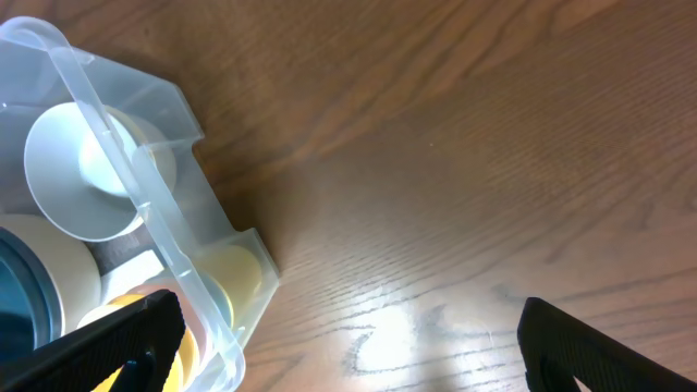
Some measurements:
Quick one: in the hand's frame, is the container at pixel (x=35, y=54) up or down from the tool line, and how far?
up 58 millimeters

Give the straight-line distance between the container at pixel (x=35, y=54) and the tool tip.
291 millimeters

